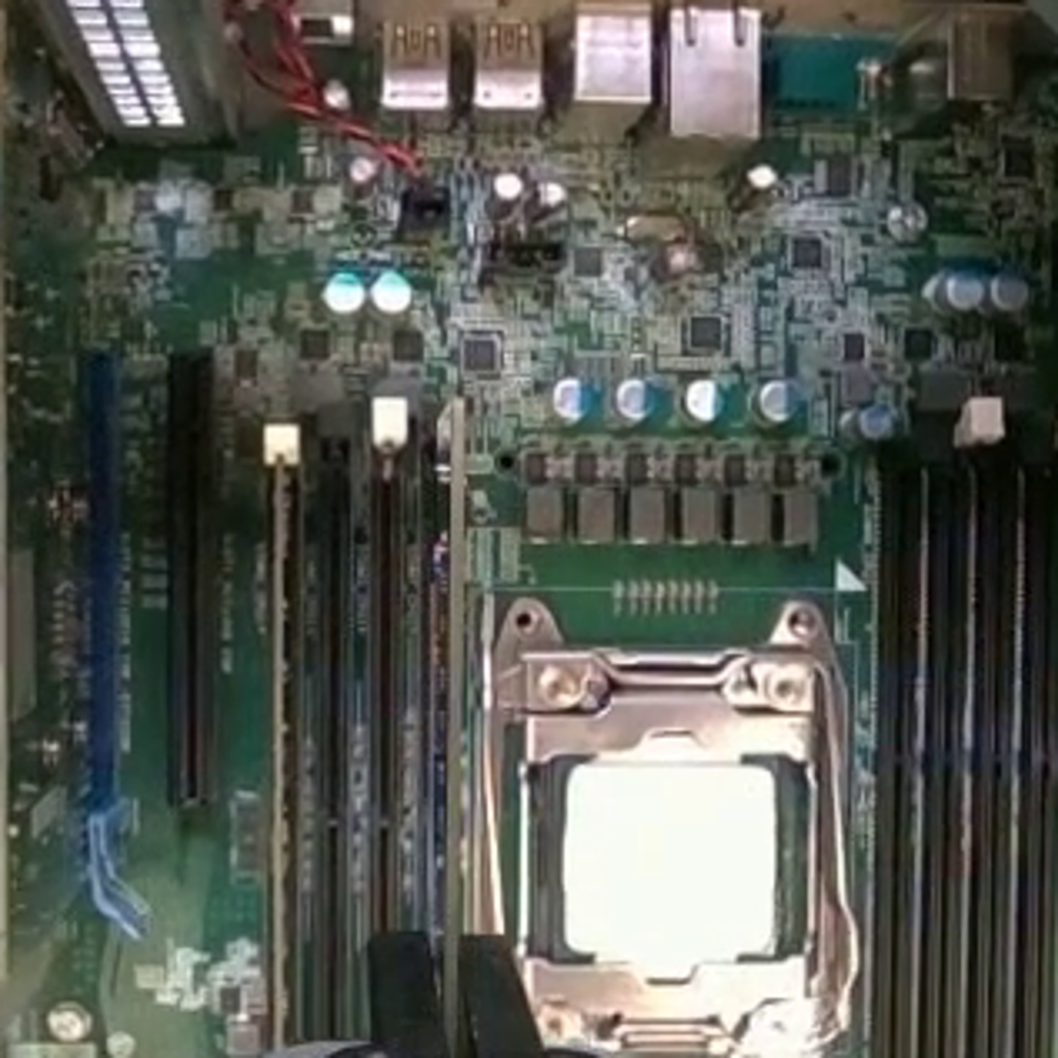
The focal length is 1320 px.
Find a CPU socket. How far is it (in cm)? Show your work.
Position in the image: (672, 782)
Edges: (667, 1051), (672, 651)
Apparent span = sqrt((672 - 667)^2 + (1051 - 651)^2) = 400 px
Actual span: about 8.2 cm
Depth = focal length * actual span / apparent span = 1320 * 8.2 / 400 = 27.1 cm
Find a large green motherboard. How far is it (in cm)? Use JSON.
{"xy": [355, 438], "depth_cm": 26.0}
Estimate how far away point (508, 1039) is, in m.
0.121
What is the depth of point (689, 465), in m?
0.267
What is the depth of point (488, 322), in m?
0.267
